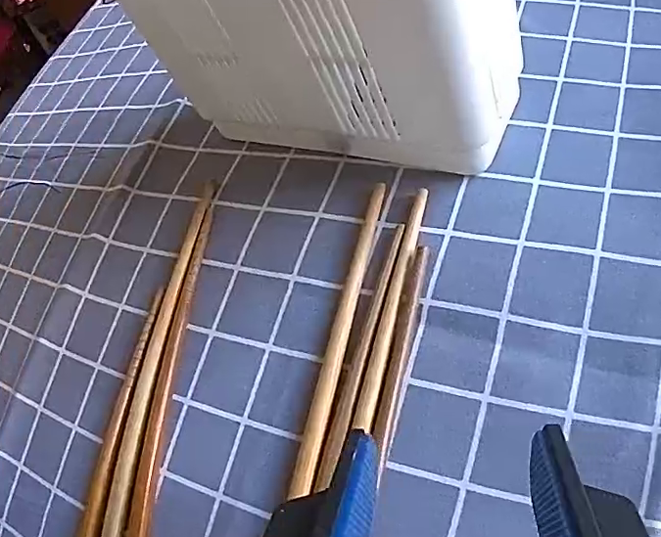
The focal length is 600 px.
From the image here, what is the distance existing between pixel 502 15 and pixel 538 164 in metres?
0.058

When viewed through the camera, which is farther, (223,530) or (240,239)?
(240,239)

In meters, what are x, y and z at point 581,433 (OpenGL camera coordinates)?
(0.071, -0.048, -0.158)

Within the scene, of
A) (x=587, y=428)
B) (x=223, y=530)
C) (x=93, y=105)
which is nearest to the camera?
(x=587, y=428)

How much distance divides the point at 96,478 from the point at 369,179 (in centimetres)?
15.6

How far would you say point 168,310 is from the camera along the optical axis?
23.3 cm

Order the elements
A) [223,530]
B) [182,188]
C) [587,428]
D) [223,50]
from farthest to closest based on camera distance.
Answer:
[182,188] → [223,50] → [223,530] → [587,428]

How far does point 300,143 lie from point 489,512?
16.2 centimetres

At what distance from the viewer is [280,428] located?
195 millimetres

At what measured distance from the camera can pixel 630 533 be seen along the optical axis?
7.6cm

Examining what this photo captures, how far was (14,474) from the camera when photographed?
0.230m

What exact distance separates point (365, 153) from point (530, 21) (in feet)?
0.340

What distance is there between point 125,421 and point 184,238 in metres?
0.078

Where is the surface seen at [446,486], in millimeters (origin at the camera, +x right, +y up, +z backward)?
(32, -64, -166)

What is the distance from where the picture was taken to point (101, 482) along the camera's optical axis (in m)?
0.207

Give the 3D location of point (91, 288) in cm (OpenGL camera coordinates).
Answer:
(-11.1, -0.8, -26.3)

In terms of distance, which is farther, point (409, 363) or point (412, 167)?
point (412, 167)

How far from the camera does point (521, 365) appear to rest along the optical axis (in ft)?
0.577

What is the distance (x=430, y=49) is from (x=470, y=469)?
0.123 m

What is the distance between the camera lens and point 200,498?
193mm

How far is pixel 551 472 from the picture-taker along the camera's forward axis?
0.313 feet

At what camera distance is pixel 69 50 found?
408 mm
